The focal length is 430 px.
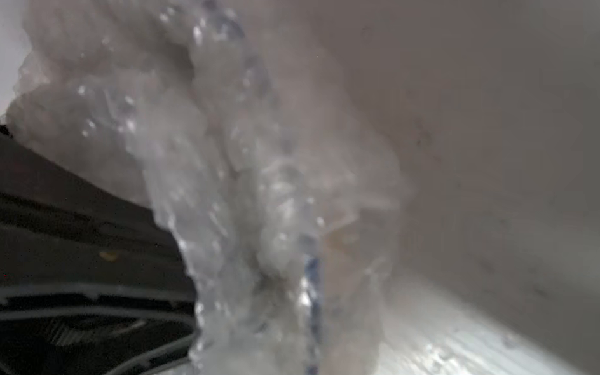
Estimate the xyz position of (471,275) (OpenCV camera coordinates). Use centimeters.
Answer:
(4.1, 2.1, 11.2)

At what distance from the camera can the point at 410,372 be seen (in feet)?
0.41

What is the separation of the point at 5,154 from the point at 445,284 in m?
0.11

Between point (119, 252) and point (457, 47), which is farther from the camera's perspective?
point (457, 47)

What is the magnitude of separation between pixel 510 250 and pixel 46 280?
0.325 ft

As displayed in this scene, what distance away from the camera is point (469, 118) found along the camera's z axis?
108 mm

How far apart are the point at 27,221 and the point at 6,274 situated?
0.01 metres

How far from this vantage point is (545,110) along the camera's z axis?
0.10m

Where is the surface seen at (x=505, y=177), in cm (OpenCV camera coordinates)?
(4.5, -0.1, 10.5)

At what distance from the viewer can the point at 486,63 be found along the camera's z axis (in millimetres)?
105

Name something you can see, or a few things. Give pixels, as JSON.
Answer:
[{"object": "bubble wrap", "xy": [222, 182]}]

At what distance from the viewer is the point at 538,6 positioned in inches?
3.88

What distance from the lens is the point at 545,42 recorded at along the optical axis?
98 mm

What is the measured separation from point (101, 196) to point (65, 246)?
0.49 inches

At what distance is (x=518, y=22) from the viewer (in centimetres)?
10.1

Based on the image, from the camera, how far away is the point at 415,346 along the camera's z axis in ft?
0.41
